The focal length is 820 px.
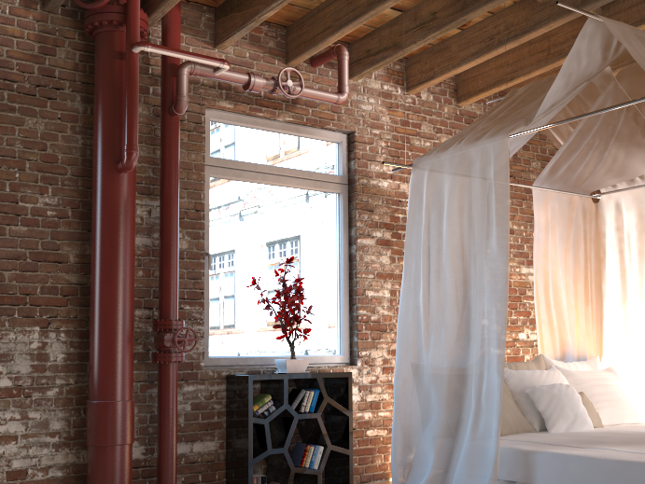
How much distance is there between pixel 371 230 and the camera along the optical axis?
21.0ft

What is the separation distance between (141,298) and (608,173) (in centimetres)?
323

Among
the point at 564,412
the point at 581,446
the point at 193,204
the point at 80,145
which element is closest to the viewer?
the point at 581,446

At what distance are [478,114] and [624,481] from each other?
4231mm

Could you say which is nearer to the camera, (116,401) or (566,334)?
(116,401)

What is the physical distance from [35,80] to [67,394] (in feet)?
6.22

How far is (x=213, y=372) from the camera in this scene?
5.46 metres

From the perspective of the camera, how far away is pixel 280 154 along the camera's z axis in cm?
610

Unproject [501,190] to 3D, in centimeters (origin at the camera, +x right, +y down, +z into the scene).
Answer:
(94, -27, 432)

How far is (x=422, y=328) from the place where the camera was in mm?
4654

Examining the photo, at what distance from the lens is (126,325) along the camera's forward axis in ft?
15.8

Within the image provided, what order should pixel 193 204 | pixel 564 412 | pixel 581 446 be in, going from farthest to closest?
pixel 193 204
pixel 564 412
pixel 581 446

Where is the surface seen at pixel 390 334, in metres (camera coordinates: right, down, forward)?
(0.54, 0.72, 6.39)

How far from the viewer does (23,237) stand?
15.9ft

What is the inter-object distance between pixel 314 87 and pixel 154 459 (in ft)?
9.59

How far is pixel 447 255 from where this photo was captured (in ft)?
14.9

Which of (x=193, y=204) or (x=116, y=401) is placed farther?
(x=193, y=204)

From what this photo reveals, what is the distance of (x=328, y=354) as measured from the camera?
6137mm

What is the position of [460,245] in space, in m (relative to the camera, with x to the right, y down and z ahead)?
(0.76, 0.02, 4.53)

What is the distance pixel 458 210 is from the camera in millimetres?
4540

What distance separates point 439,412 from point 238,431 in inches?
58.1

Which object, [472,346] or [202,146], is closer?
[472,346]

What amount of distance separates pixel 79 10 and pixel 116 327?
202cm
